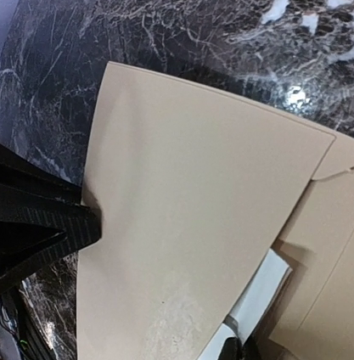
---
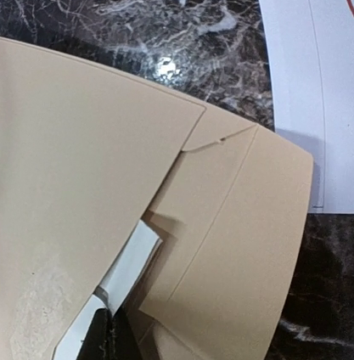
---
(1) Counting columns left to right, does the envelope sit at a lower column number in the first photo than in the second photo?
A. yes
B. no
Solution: B.
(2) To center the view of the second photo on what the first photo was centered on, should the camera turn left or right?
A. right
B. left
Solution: B.
